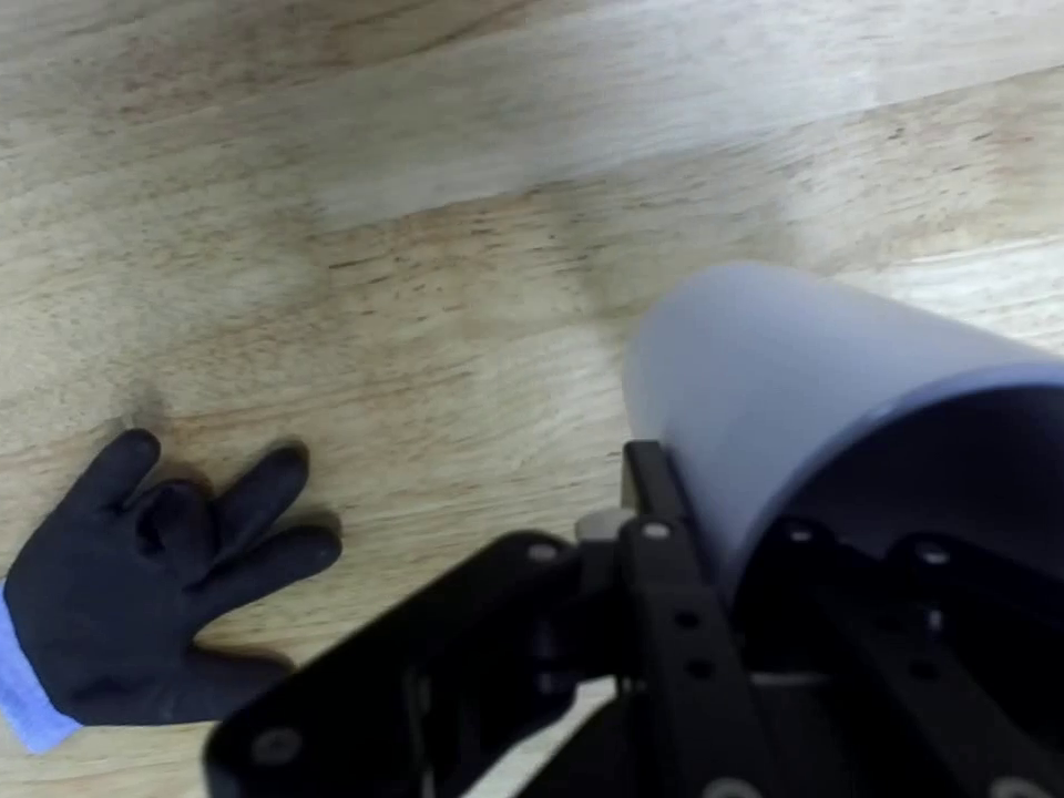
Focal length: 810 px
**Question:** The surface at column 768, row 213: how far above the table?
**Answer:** About 0 millimeters.

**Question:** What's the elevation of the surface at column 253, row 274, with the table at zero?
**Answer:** About 0 millimeters.

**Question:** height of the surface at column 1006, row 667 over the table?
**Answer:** About 191 millimeters.

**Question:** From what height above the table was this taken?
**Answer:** About 292 millimeters.

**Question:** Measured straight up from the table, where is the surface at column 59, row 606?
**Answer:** About 18 millimeters.

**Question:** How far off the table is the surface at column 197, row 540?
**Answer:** About 21 millimeters.

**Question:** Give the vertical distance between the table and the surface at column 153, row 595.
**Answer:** About 18 millimeters.

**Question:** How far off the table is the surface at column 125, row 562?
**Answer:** About 20 millimeters.

